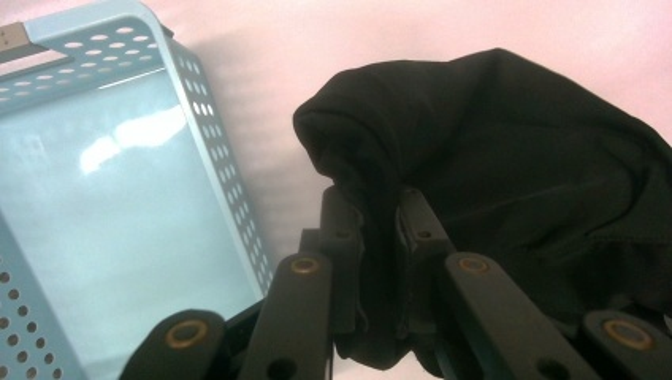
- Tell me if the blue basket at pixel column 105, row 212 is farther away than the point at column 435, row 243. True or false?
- true
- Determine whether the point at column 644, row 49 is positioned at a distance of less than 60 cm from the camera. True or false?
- true
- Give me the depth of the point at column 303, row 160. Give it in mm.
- 280 mm
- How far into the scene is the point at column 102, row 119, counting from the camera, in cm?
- 26.1 cm
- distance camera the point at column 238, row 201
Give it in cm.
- 23.8 cm
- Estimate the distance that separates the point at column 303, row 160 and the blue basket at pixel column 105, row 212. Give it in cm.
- 16.5 cm
